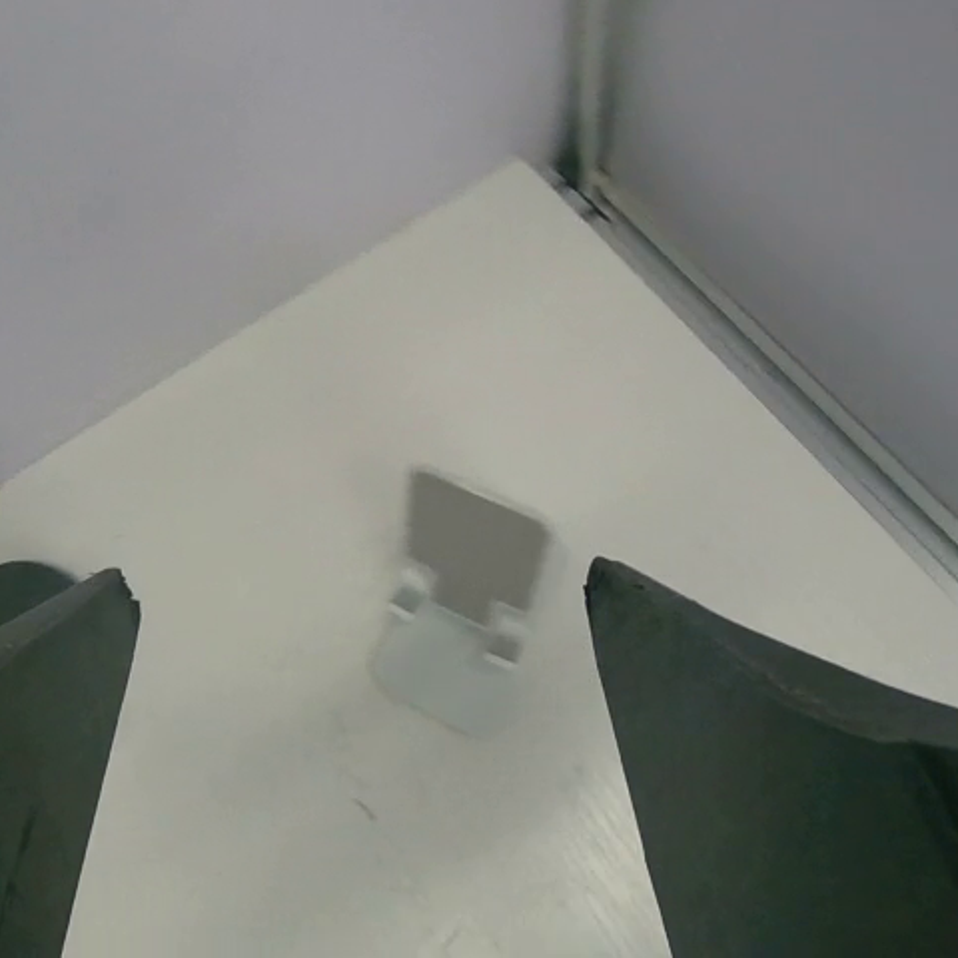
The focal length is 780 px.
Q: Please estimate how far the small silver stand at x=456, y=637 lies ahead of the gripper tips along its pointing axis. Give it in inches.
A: 4.5 inches.
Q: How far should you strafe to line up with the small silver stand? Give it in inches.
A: Right by 1.8 inches.
